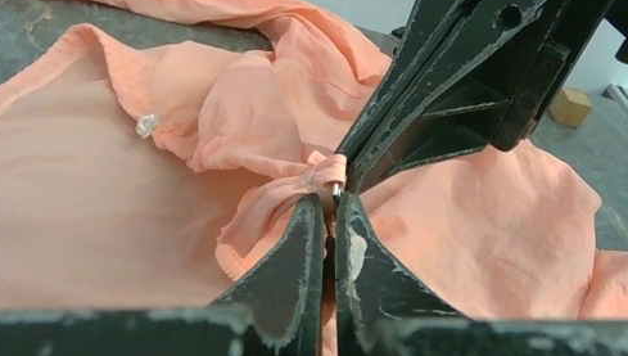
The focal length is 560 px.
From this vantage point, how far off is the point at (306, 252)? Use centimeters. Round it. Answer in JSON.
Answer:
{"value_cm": 10}
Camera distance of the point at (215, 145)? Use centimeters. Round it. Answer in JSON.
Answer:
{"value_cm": 35}
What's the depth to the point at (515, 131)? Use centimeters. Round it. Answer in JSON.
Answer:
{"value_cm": 23}
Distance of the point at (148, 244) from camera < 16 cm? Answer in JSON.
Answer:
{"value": false}
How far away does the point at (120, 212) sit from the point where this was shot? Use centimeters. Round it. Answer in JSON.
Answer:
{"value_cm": 34}
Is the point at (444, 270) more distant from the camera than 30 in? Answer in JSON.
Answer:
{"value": false}
